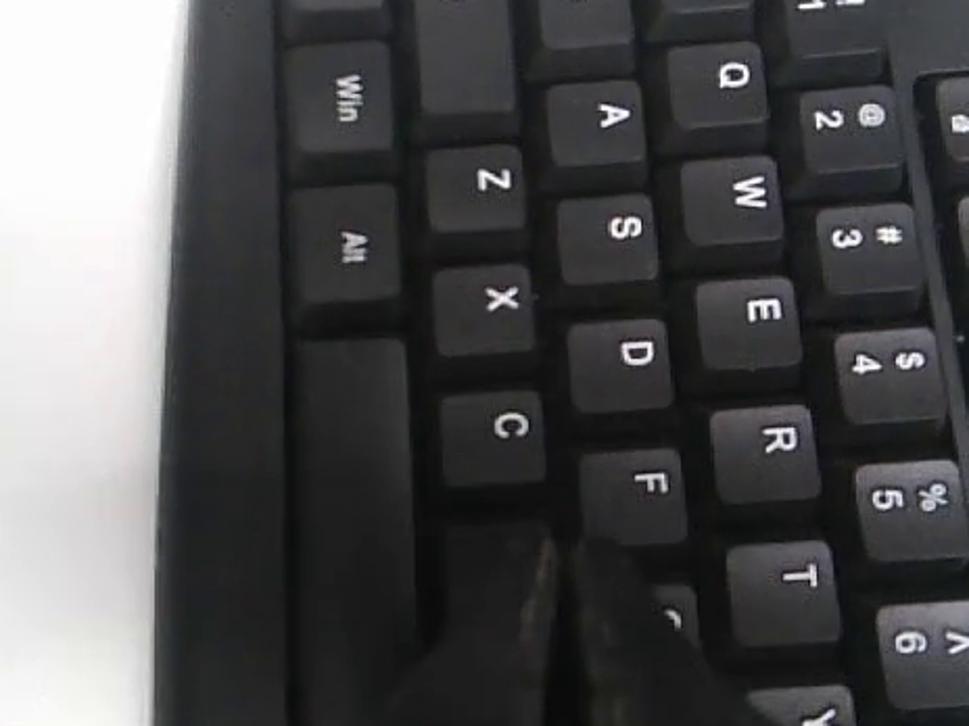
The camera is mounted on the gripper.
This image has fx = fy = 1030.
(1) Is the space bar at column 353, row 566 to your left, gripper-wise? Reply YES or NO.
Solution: YES
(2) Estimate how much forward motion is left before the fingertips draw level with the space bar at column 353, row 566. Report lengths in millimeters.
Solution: 23 mm
